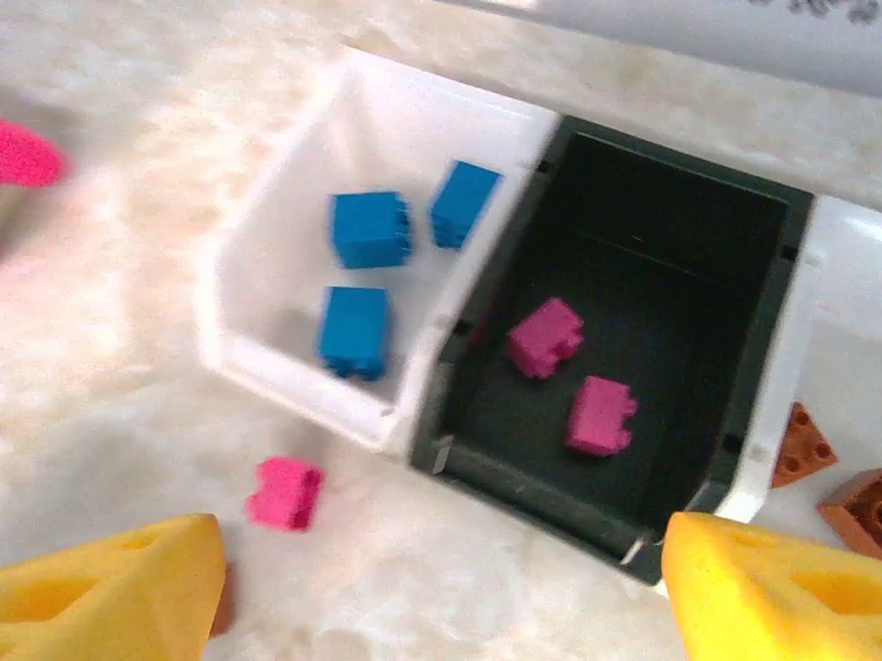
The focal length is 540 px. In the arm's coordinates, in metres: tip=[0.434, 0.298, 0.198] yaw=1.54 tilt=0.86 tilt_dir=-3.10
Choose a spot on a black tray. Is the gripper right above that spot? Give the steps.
Black tray: at (662, 248)
Where the gripper would land: (475, 560)
Gap right in the picture: about 0.107 m
Gap up in the picture: about 0.155 m
Picture right, in the arm's axes = (cos(yaw), sin(yaw)) = (cos(1.54), sin(1.54)) = (0.031, 1.000)
Picture up, in the arm's axes = (-sin(yaw), cos(yaw)) = (-1.000, 0.031)
Move = gap right * picture right + gap up * picture up = 0.107 * (0.031, 1.000) + 0.155 * (-1.000, 0.031) = (-0.152, 0.112) m
New position = tip + move = (0.434, 0.298) + (-0.152, 0.112) = (0.282, 0.410) m
Distance to move = sqrt((-0.152)^2 + 0.112^2) = 0.189 m
Lined up (within 0.02 m)? 0.189 >= 0.02, so no
